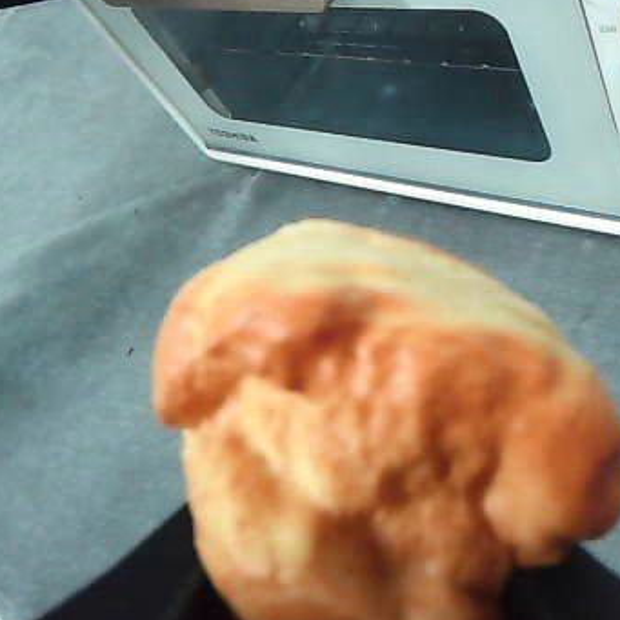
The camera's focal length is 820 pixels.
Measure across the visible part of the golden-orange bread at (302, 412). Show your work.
Actual size ≈ 4.5 cm
Edges: (166, 317), (521, 564)
Size in pixels = √((521 - 166)² + (564 - 317)²) = 432 px
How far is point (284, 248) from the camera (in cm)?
9.6
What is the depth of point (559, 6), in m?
0.28
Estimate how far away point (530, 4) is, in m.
0.28
